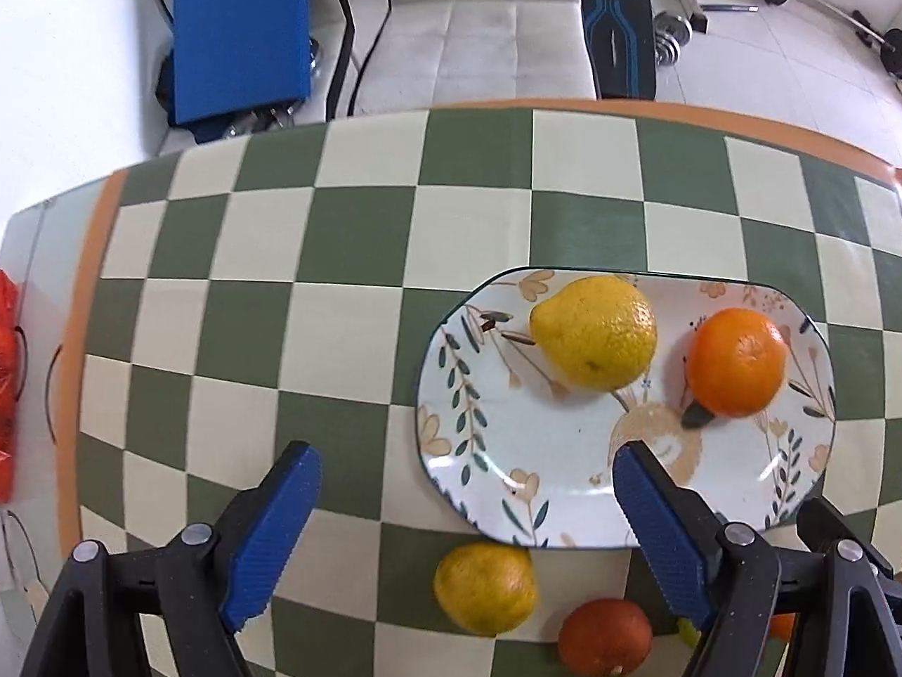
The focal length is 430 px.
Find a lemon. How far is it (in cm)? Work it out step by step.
Location: (596, 329)
Endpoints: (566, 287), (634, 379)
Apparent size = sqrt((634 - 566)**2 + (379 - 287)**2) = 114 px
Physical size ~ 5.7 cm
Distance from the camera = focal length * physical size / apparent size = 430 * 5.7 / 114 = 21.5 cm
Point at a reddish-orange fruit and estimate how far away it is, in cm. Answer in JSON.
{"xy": [603, 637], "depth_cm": 18.1}
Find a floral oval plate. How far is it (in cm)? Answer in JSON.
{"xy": [518, 450], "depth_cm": 24.4}
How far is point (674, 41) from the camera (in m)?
1.028
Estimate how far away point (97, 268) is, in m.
0.313
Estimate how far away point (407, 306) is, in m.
0.276
